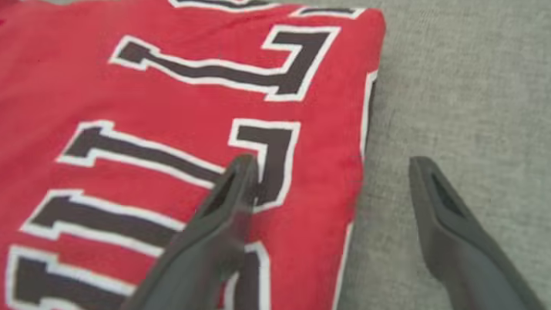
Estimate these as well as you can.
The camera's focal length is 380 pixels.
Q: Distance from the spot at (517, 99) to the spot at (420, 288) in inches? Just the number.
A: 2.8
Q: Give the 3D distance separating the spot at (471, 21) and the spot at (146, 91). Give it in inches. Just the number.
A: 4.8
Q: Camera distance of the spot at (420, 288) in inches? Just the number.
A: 3.7
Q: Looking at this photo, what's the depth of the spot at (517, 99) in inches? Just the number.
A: 4.6
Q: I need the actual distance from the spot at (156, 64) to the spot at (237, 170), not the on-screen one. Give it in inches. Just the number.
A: 2.0
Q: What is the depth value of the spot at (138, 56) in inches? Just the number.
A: 5.0
